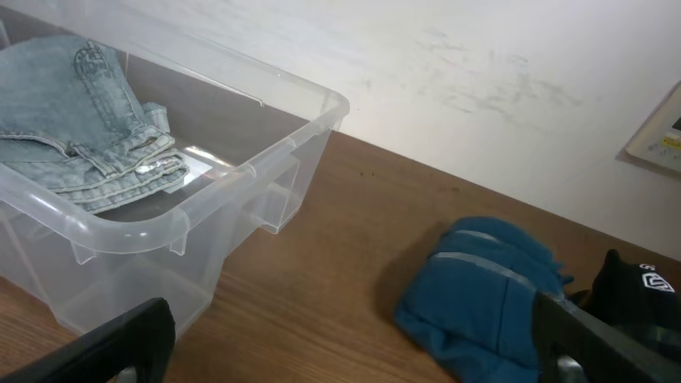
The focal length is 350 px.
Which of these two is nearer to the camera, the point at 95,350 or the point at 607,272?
the point at 95,350

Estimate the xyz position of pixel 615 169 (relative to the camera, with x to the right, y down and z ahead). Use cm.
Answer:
(46.0, -3.4, 56.5)

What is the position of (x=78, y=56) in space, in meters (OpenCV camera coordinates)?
(-0.268, -0.138, 0.353)

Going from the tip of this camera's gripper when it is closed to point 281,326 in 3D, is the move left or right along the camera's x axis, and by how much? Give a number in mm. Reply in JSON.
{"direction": "left", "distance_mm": 44}

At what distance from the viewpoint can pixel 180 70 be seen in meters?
0.38

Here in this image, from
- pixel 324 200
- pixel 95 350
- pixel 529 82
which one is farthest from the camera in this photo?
pixel 529 82

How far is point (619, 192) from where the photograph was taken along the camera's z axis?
1.901 ft

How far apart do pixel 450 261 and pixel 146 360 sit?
27.2 centimetres

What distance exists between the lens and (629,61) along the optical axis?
492mm

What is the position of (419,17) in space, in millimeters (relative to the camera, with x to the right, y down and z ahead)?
(125, -263, 523)

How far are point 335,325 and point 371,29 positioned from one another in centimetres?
45.2

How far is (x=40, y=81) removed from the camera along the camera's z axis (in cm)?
33.8

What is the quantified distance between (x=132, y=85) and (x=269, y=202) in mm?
241

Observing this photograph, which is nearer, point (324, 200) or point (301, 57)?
point (324, 200)

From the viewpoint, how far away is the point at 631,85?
506 millimetres

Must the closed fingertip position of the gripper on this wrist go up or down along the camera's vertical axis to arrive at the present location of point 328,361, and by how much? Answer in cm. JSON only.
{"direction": "down", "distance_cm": 9.5}

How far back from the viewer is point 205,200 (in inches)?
6.76

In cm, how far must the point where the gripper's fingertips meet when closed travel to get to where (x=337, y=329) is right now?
21.0

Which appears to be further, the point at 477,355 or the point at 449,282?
the point at 449,282

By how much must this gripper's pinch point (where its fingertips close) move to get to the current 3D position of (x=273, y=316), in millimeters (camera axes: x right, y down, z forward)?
(-51, 68, 185)

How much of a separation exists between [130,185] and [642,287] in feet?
1.52

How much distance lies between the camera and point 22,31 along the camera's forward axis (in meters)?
0.37

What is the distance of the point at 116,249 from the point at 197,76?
0.29m

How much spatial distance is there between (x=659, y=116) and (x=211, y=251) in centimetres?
65.6

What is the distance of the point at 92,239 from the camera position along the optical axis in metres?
0.14

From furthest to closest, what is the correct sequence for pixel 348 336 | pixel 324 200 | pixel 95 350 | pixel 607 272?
pixel 324 200
pixel 607 272
pixel 348 336
pixel 95 350

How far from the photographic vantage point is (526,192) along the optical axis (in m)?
0.61
